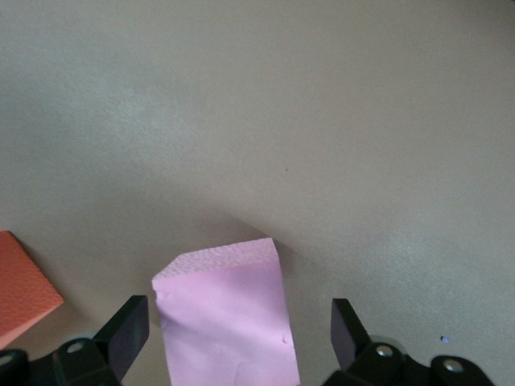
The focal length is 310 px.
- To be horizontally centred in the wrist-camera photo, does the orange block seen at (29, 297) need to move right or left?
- Right
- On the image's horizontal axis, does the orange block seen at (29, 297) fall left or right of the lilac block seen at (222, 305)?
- Left
